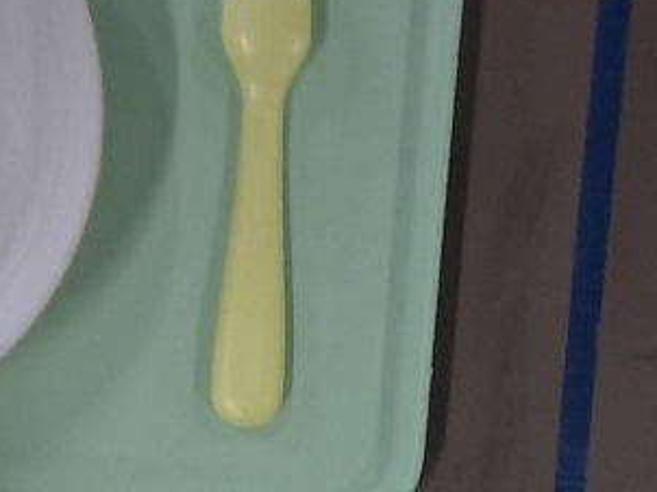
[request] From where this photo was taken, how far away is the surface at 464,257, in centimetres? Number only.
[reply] 31.1
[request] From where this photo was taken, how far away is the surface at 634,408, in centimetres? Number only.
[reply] 31.2
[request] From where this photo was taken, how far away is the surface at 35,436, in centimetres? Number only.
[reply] 32.2
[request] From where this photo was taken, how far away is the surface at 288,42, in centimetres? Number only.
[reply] 30.3
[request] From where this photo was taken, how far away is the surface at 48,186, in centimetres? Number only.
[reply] 31.1
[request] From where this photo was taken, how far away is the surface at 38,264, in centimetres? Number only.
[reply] 30.7
